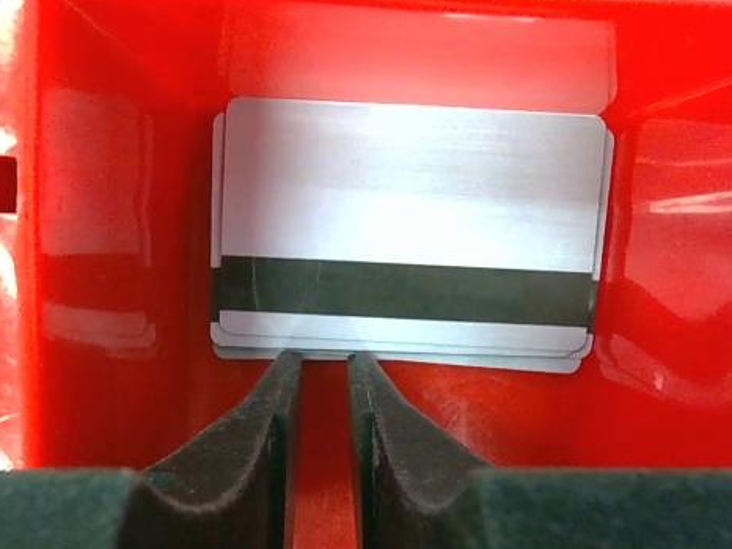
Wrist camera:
Looking from the camera, how much further away is the red bin seen at x=696, y=230 than the surface at x=80, y=442?

1.3 in

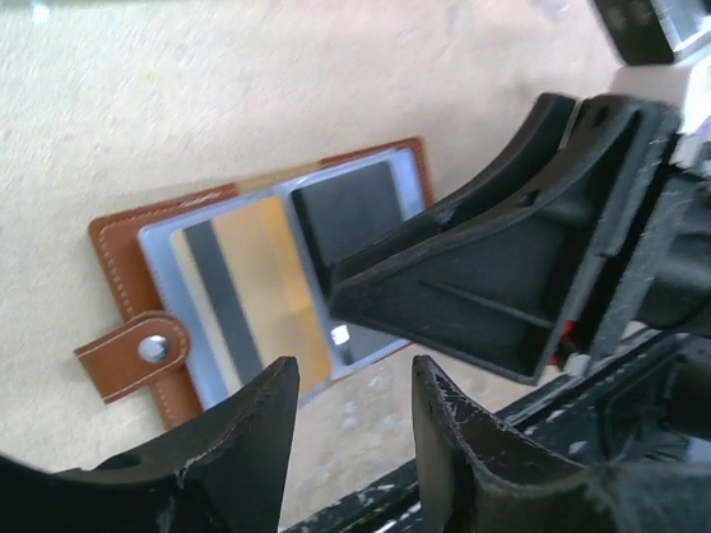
Looking from the camera, how much further away is the surface at x=530, y=50 than the dark card seen at x=349, y=209?

2.8 in

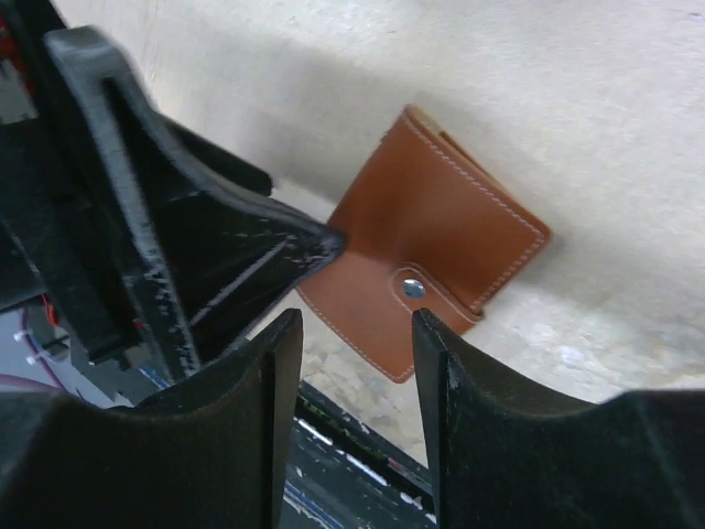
Looking from the camera, how much further away is the surface at x=182, y=121 than the surface at x=492, y=31?

3.7 in

